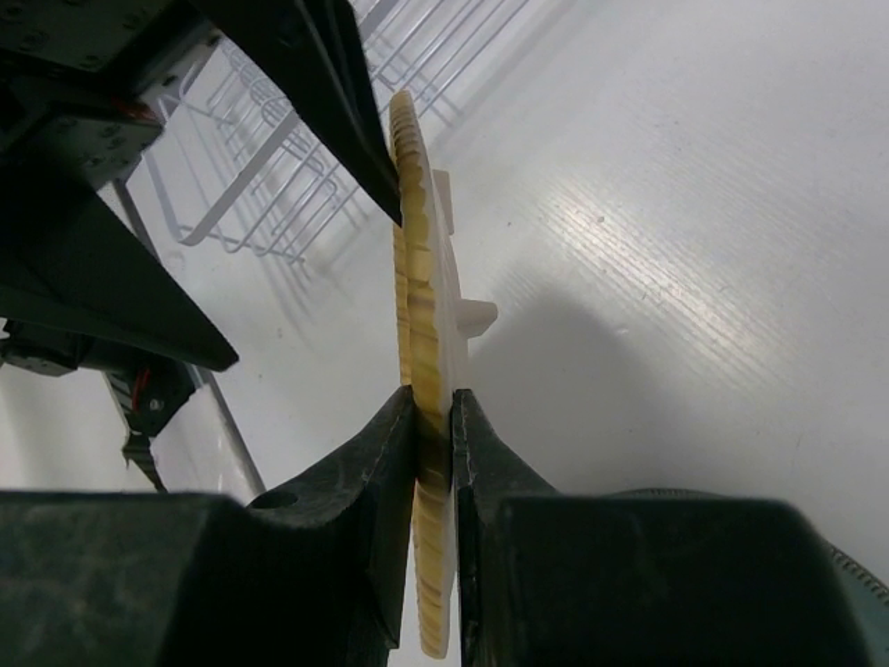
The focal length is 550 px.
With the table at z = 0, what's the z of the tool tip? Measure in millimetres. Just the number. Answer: 184
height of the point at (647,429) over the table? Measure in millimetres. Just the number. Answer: 0
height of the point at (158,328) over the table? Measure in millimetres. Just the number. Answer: 207
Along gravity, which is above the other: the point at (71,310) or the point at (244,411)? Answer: point at (71,310)
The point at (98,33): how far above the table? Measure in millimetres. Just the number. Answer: 265
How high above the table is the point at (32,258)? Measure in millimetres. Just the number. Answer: 246
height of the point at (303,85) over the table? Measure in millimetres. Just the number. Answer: 234
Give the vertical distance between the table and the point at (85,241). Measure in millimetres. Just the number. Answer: 231
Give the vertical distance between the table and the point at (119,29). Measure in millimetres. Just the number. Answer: 262
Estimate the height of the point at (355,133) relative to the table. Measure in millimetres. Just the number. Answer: 216
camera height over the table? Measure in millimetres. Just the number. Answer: 309
